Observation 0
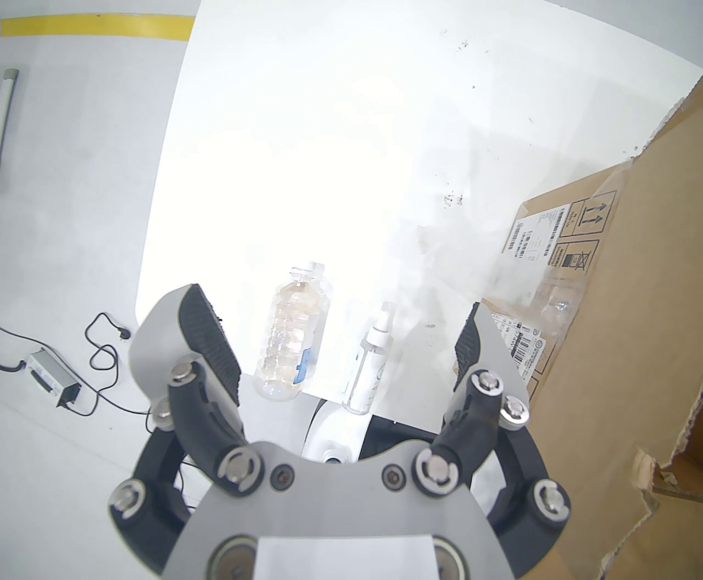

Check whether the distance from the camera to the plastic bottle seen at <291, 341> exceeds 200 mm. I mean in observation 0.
Yep.

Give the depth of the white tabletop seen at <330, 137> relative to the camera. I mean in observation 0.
Around 336 mm.

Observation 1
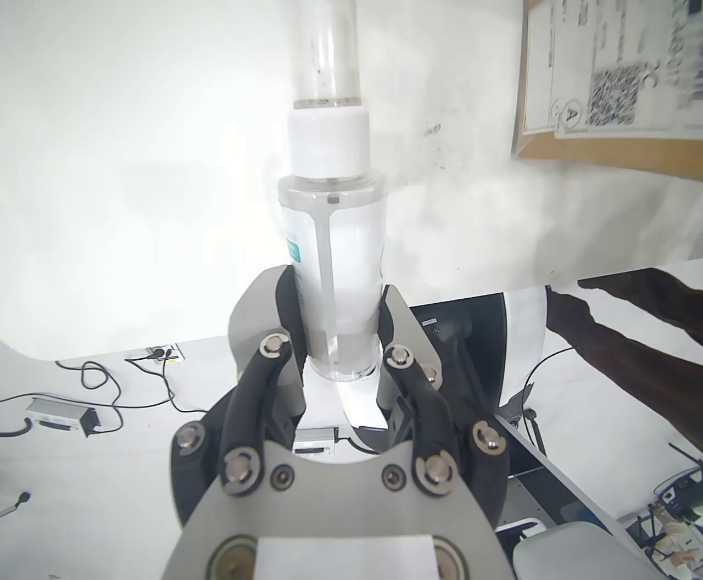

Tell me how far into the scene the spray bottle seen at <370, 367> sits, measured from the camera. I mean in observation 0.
Around 333 mm.

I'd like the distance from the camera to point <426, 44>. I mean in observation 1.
Around 161 mm.

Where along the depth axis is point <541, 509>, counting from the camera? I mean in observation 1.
Around 506 mm.

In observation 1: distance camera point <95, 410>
Around 1053 mm.

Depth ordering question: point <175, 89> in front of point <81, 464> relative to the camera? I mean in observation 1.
Yep.

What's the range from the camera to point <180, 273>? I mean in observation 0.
Around 382 mm.

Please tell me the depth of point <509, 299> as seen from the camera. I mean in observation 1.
Around 609 mm.

